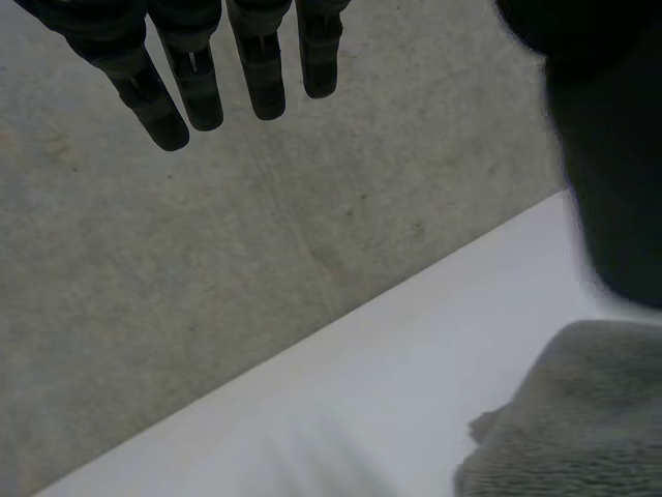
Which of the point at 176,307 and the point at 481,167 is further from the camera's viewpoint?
the point at 481,167

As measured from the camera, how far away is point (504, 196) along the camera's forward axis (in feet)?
2.635

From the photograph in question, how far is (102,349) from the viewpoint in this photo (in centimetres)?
57.3

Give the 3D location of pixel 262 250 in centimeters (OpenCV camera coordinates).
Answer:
(-11.0, -0.3, 64.4)

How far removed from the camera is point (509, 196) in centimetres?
80.8

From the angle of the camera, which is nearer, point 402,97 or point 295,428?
point 295,428

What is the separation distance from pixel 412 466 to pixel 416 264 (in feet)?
1.549

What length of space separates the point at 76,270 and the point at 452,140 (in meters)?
0.658

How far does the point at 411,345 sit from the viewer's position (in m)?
0.475

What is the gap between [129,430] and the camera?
587mm

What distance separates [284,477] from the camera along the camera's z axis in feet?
1.138

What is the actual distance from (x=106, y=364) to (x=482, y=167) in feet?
2.381

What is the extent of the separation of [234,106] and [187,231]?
0.672ft

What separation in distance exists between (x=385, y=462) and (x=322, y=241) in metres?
0.412

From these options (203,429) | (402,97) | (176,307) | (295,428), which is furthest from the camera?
(402,97)

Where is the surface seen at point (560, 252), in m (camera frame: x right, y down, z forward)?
(0.304, 0.000, 0.538)

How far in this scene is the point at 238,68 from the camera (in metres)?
0.620

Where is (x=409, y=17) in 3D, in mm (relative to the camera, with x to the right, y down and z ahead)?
(137, -418, 717)

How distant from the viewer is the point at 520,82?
0.808m

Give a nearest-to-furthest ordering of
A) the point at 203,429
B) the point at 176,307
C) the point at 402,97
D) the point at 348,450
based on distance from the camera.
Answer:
the point at 348,450, the point at 203,429, the point at 176,307, the point at 402,97

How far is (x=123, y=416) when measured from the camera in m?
0.584

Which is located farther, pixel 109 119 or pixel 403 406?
pixel 109 119

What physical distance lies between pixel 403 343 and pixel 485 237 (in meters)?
0.368
